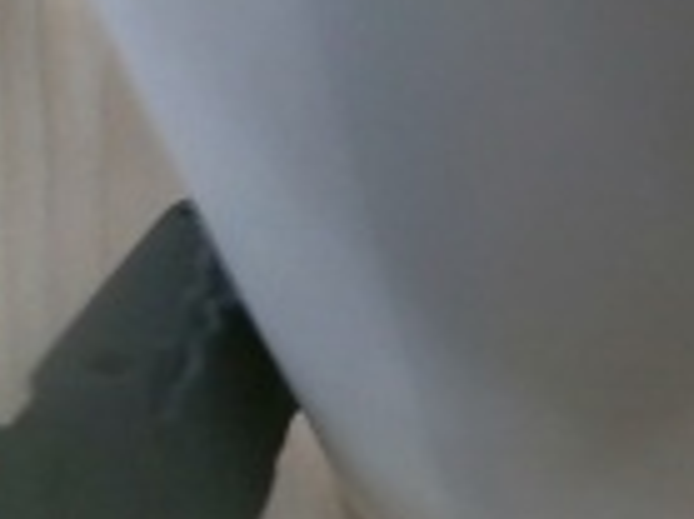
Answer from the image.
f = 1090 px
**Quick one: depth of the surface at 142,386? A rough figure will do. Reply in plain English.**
From the lens, the surface at 142,386 is about 8 cm away.

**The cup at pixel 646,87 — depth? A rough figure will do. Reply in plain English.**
As far as I can tell, the cup at pixel 646,87 is 5 cm from the camera.

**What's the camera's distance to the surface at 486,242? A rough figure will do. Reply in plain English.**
Seen from the camera, the surface at 486,242 lies at a depth of 6 cm.

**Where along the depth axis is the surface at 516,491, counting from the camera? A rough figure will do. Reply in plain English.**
The camera is separated from the surface at 516,491 by 7 cm.

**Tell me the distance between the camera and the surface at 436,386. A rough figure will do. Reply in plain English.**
The range from the camera to the surface at 436,386 is 7 cm.

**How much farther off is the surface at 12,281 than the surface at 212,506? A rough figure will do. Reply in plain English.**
The front-to-back separation from the surface at 212,506 back to the surface at 12,281 is 6 cm.

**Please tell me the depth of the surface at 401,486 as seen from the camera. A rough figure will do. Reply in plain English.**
The camera is separated from the surface at 401,486 by 8 cm.

